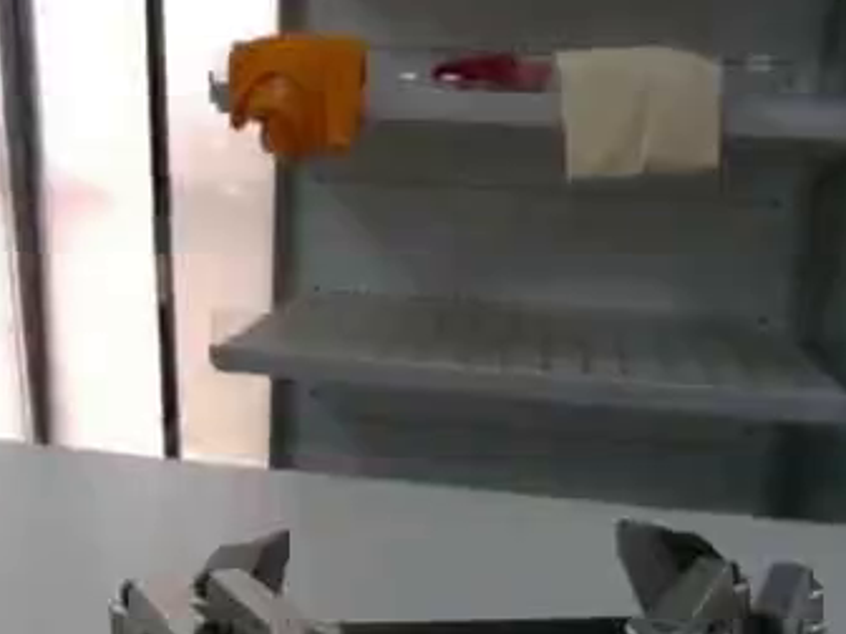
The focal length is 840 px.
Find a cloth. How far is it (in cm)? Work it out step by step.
Pixel: (640, 94)
Edge pixels: (562, 115), (721, 107)
Span in pixels = sqrt((721 - 562)^2 + (115 - 107)^2) = 159 px
True span ≈ 19.4 cm
Distance = focal length * true span / span in pixels = 840 * 19.4 / 159 = 102.5 cm
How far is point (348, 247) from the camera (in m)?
1.519
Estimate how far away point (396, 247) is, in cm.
150.5
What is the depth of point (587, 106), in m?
1.046
